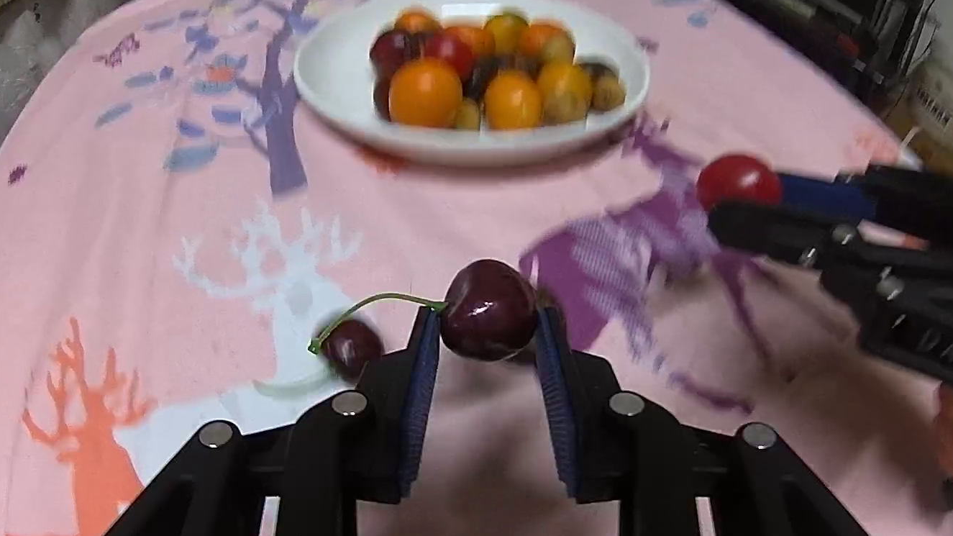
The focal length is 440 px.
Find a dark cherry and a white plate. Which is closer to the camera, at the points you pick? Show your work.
Dark cherry: pixel (489, 305), depth ~ 11.1 cm
White plate: pixel (333, 68), depth ~ 30.3 cm
Comparison: 11.1 < 30.3
Answer: dark cherry
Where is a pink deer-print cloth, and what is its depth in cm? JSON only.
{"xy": [165, 227], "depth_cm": 20.4}
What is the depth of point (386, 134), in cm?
22.0
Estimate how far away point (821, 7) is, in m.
1.027
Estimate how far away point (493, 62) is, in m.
0.275
